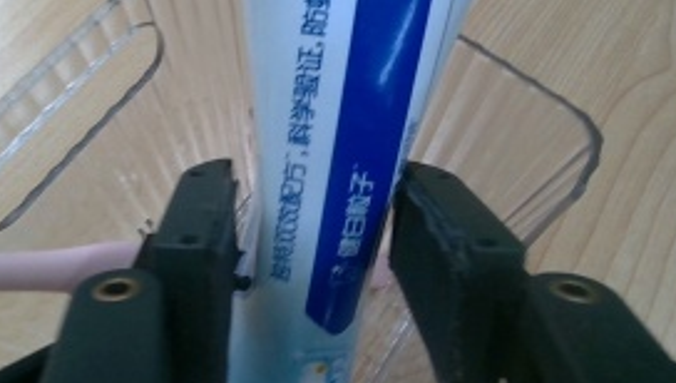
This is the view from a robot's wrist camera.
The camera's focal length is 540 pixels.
| the spot at pixel (513, 374) depth | 7.9 centimetres |
| the spot at pixel (513, 374) ↔ the spot at pixel (80, 354) distance | 5.9 centimetres |
| closest between the spot at pixel (142, 294) and the spot at pixel (105, 100) | the spot at pixel (142, 294) |
| camera range to the spot at pixel (185, 354) | 7.8 centimetres |
| depth of the spot at pixel (80, 354) | 5.9 centimetres |
| the spot at pixel (396, 75) depth estimate | 7.8 centimetres |
| the spot at pixel (170, 182) depth from viewpoint | 20.9 centimetres |
